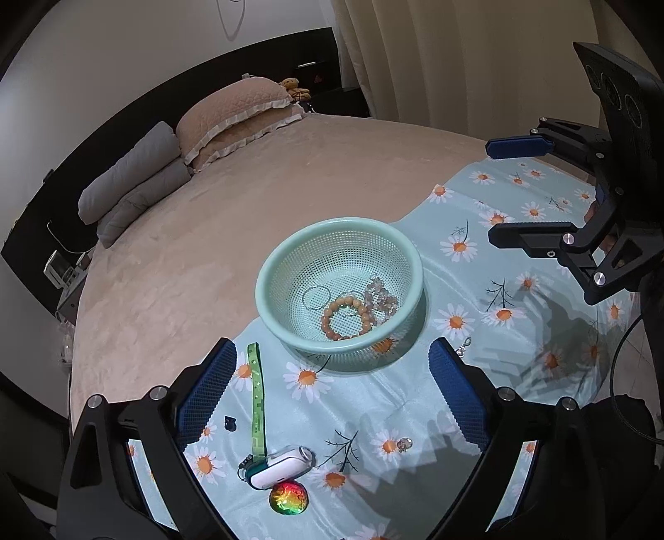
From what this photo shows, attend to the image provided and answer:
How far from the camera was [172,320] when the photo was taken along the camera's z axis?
1.401ft

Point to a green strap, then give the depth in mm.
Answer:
[257, 395], 294 mm

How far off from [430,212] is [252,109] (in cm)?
111.0

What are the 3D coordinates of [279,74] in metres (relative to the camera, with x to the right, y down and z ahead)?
(-0.347, -1.322, 1.334)

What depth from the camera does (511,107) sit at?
29.33 inches

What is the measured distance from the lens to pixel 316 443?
243 mm

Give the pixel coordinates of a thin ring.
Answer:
(316, 297)

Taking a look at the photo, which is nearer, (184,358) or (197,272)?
(184,358)

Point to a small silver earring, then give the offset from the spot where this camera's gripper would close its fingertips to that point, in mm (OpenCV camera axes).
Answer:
(404,445), offset (78, 152, 88)

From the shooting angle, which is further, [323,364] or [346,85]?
[346,85]

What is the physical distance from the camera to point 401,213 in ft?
1.521

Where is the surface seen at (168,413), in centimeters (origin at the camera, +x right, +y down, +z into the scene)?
(-5.4, 4.7, 6.2)

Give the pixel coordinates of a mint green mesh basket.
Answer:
[274, 266]

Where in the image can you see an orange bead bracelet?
(347, 318)

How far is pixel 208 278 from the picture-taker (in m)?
0.476

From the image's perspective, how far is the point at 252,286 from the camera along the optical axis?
1.401ft

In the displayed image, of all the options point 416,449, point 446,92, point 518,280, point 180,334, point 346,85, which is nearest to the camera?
point 416,449

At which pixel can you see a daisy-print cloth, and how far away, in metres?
(415, 399), 0.255 metres

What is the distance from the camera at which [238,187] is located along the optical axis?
0.761m

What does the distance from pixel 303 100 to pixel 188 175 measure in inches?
33.07

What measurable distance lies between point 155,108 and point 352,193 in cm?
141.3

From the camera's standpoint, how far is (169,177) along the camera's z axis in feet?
3.262

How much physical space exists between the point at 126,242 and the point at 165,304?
2.147 ft
